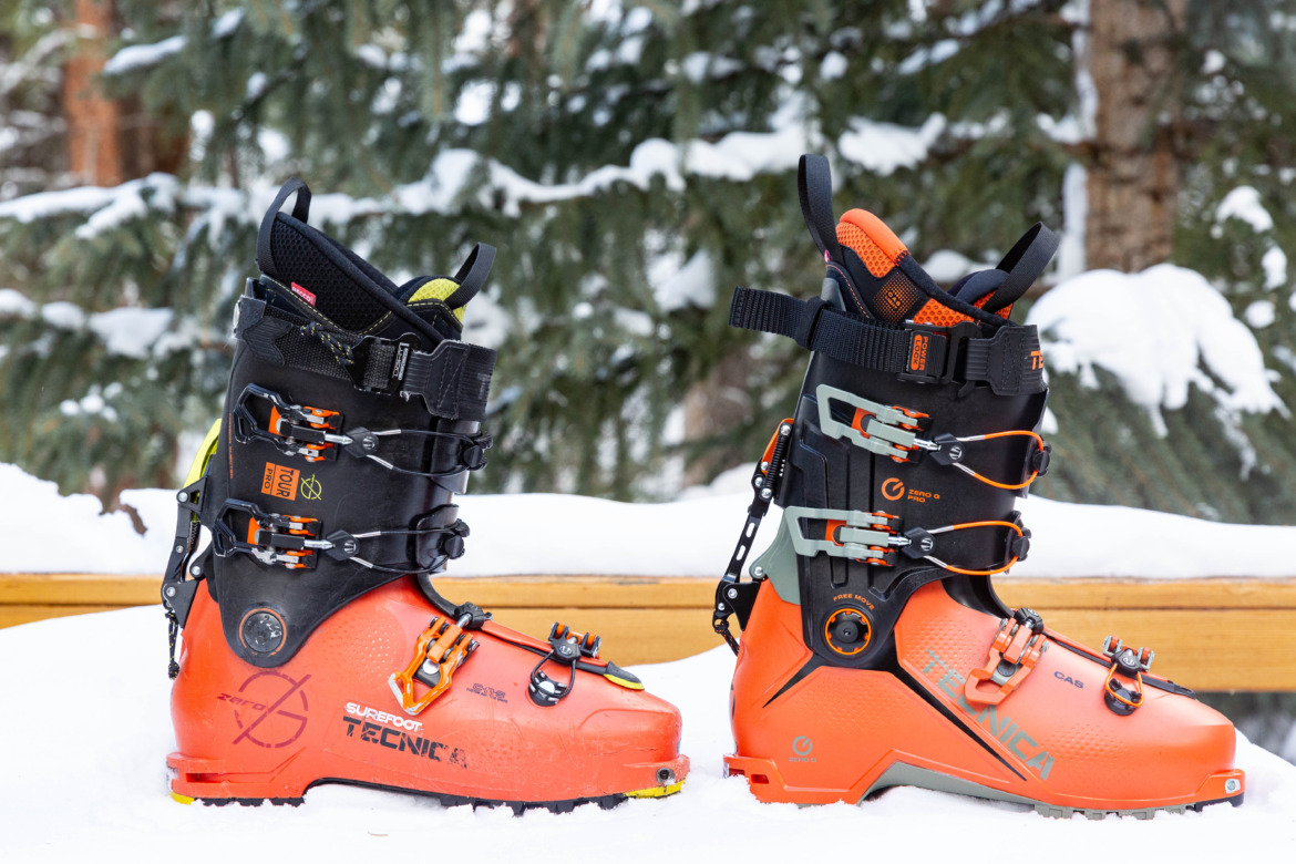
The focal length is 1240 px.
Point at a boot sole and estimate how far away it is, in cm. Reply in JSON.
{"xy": [443, 798], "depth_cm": 73.9}
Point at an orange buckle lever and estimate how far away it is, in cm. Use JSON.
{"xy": [288, 425], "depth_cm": 74.1}
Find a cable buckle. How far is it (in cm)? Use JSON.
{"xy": [846, 534], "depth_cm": 75.1}
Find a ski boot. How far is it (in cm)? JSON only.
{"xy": [925, 561], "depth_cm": 75.8}
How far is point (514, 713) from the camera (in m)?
0.74
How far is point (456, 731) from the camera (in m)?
0.73
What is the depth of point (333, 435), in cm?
74.2
